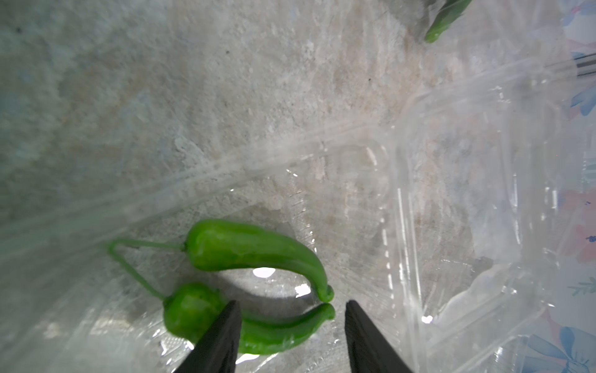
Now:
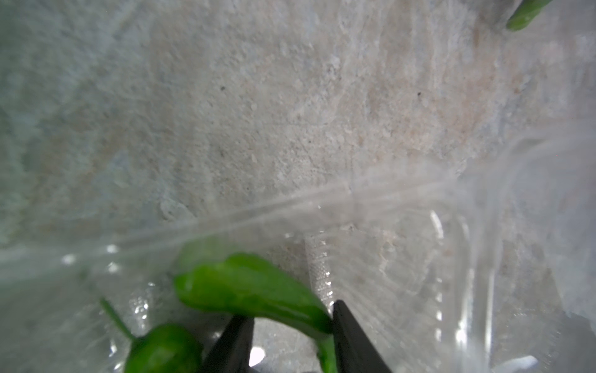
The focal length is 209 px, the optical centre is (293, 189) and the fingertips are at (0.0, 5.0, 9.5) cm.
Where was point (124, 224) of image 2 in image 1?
[143, 152]
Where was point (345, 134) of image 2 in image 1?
[318, 102]
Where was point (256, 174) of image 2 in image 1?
[252, 124]
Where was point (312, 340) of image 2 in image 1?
[303, 276]
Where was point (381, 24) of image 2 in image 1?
[342, 23]
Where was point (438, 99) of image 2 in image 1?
[383, 86]
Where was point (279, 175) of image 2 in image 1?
[269, 128]
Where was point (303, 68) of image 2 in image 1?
[287, 46]
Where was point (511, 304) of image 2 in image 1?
[438, 252]
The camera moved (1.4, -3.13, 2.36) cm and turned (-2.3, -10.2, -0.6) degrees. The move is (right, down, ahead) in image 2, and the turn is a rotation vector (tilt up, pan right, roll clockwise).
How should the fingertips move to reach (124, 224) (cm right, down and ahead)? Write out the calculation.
Same point in image 1: (143, 152)
Lens distortion: small
Without the rotation = (143, 152) rotated by (2.3, 10.2, 0.6) degrees = (193, 146)
Parallax in y = 146 - 224 = -78 px
Pixels from centre = 146 - 189 = -43 px
Depth = (focal length × move down - pixels from centre × move ahead) / parallax = (209 × (-3.13) - (-43) × 2.36) / (-78) = (-654.17 - (-101.48)) / (-78) = -552.69 / (-78) = 7.1 cm
Right of the camera = (x - centre x) × depth / focal length = (124 - 293) × 7.1 / 209 = -5.7 cm
Down from the camera = (y - centre y) × depth / focal length = (224 - 189) × 7.1 / 209 = 1.2 cm
Offset = (right, down, depth) - fingertips = (-5.7, 1.2, 7.1) - (0.0, 5.0, 9.5) = (-5.7, -3.8, -2.4) cm
Is that point where the fingertips would close? no
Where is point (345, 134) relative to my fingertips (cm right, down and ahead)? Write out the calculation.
Same point in image 1: (318, 102)
Lens distortion: small
Without the rotation = (318, 102) rotated by (2.3, 10.2, 0.6) degrees = (359, 89)
Parallax in y = 89 - 134 = -45 px
Pixels from centre = 89 - 189 = -100 px
Depth = (focal length × move down - pixels from centre × move ahead) / parallax = (209 × (-3.13) - (-100) × 2.36) / (-45) = (-654.17 - (-236)) / (-45) = -418.17 / (-45) = 9.3 cm
Right of the camera = (x - centre x) × depth / focal length = (345 - 293) × 9.3 / 209 = 2.3 cm
Down from the camera = (y - centre y) × depth / focal length = (134 - 189) × 9.3 / 209 = -2.4 cm
Offset = (right, down, depth) - fingertips = (2.3, -2.4, 9.3) - (0.0, 5.0, 9.5) = (2.3, -7.4, -0.2) cm
Is that point where the fingertips would close? no
